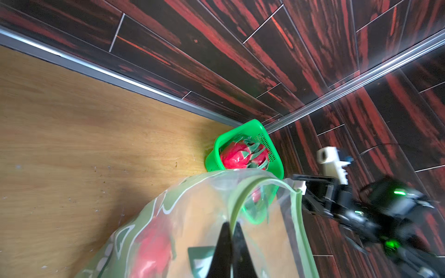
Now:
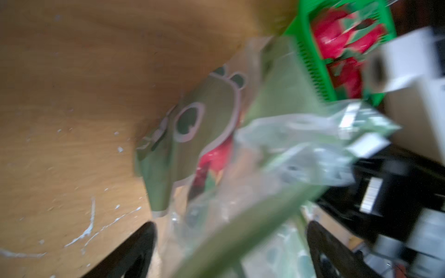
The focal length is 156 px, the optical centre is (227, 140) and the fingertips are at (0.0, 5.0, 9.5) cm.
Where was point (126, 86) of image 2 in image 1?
[69, 215]
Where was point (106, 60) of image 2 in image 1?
[55, 195]
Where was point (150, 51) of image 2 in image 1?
[99, 181]
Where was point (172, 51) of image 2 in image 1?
[119, 178]
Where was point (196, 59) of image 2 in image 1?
[140, 181]
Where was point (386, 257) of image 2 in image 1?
out of view
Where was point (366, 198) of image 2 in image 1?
out of view
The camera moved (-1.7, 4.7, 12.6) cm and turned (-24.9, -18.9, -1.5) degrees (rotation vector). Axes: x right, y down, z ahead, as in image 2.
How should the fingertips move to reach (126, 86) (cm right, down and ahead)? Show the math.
In image 1: (69, 215)
Lens distortion: small, but non-square pixels can throw off triangulation
Depth ≈ 21.9 cm
Right of the camera ≈ -14.2 cm
Down from the camera ≈ -7.2 cm
From the fingertips = (right, down, depth) - fingertips = (-14.2, -7.2, 21.9) - (0.0, 5.0, 9.5) = (-14.2, -12.2, 12.4) cm
Between the fingers? no
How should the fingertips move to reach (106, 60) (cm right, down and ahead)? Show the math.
In image 1: (55, 195)
Lens distortion: small, but non-square pixels can throw off triangulation
Depth ≈ 20.9 cm
Right of the camera ≈ -16.3 cm
Down from the camera ≈ -10.2 cm
From the fingertips = (right, down, depth) - fingertips = (-16.3, -10.2, 20.9) - (0.0, 5.0, 9.5) = (-16.3, -15.2, 11.4) cm
Between the fingers? no
